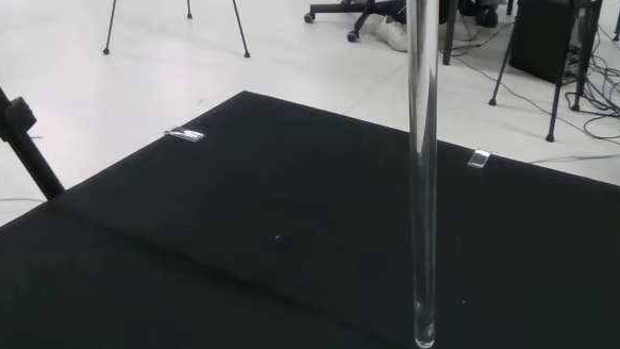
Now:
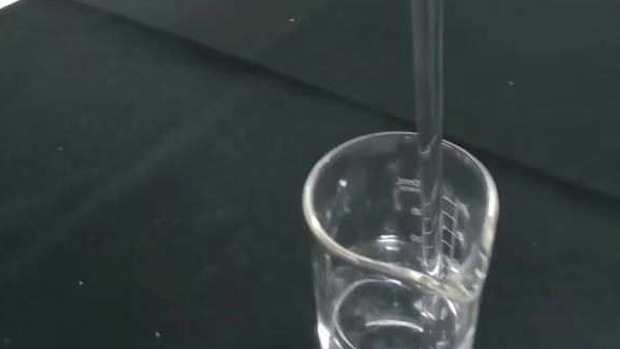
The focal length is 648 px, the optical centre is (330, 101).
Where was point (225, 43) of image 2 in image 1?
[220, 260]
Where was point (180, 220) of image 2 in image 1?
out of view
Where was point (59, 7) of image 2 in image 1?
[65, 221]
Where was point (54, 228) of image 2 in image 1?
out of view
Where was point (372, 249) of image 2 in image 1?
out of view
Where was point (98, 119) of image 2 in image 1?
[114, 337]
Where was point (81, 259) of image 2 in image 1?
out of view
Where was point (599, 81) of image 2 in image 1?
[530, 303]
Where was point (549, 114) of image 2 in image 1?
[494, 333]
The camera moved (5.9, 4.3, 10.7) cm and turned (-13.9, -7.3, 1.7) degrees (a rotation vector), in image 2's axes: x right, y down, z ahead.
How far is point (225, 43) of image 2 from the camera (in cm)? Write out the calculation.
Match in image 1: (220, 260)
Lens distortion: small
With the camera's turn undone = (220, 260) rotated by (13.9, 7.3, -1.7) degrees = (308, 100)
Parallax in x = 308 - 225 = 83 px
Pixels from centre = 308 - 330 = -22 px
Depth = (focal length * move right - pixels from centre * move ahead) / parallax = (648 * 5.9 - (-22) * 10.7) / 83 = (3823.2 - (-235.4)) / 83 = 4058.6 / 83 = 48.9 cm
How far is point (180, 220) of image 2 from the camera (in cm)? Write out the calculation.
Match in image 1: out of view, so can't triangulate
Estimated depth: about 35.4 cm
